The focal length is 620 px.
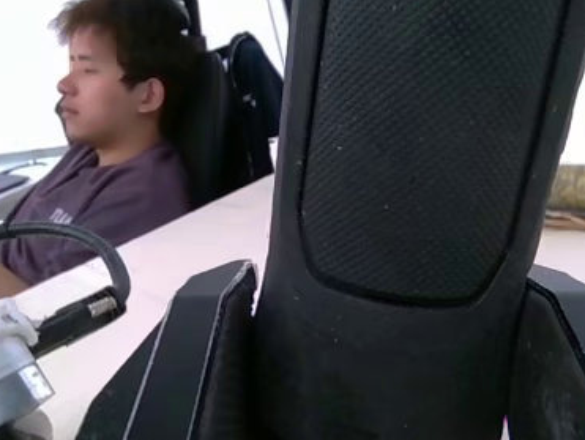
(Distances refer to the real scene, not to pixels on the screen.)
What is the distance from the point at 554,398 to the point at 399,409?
0.018m

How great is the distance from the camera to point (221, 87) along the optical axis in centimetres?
97.9

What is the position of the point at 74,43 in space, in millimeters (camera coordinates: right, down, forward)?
(-328, -267, 982)

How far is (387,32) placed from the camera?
0.217 ft

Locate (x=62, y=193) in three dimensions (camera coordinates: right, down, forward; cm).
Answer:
(-34.0, -3.8, 95.0)

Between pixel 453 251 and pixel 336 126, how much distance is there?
1.9cm

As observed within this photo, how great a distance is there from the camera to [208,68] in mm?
984

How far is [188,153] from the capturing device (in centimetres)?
97.6

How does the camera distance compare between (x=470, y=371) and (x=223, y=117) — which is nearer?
(x=470, y=371)

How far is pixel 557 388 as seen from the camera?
6.9 centimetres

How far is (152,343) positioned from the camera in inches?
2.88

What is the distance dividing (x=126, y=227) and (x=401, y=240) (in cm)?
85.9

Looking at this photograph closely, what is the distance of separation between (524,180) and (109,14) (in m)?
0.999

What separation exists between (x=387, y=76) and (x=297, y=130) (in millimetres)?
12

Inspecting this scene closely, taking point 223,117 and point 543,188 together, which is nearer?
point 543,188

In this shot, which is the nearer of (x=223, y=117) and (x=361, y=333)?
(x=361, y=333)

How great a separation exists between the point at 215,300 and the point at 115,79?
95.3 centimetres

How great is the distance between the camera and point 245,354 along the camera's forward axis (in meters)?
0.084

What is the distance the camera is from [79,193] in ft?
3.050

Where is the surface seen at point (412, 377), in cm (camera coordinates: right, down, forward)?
(1.5, 1.9, 7.4)

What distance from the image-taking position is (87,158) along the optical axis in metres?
1.011
